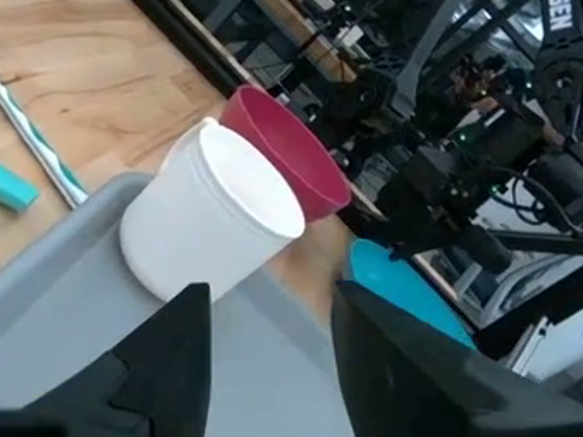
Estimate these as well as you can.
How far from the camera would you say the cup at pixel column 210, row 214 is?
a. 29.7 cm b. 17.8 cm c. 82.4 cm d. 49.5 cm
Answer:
a. 29.7 cm
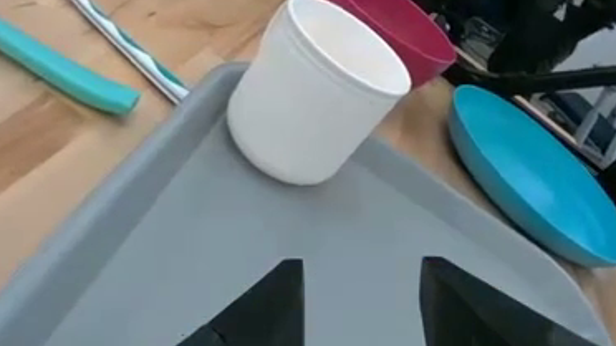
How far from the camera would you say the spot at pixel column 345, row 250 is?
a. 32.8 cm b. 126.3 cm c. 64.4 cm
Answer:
a. 32.8 cm
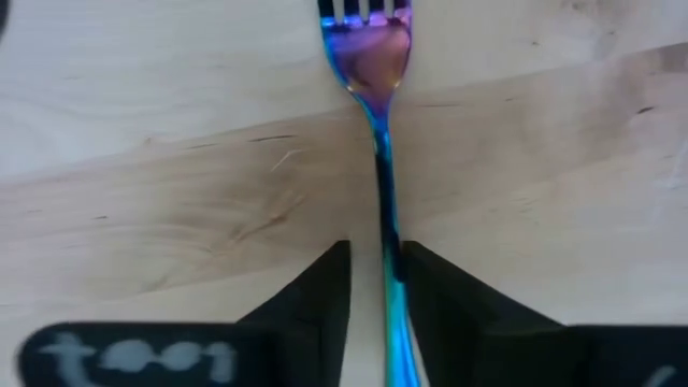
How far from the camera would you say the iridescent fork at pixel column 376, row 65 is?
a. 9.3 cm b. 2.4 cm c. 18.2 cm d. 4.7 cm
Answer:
a. 9.3 cm
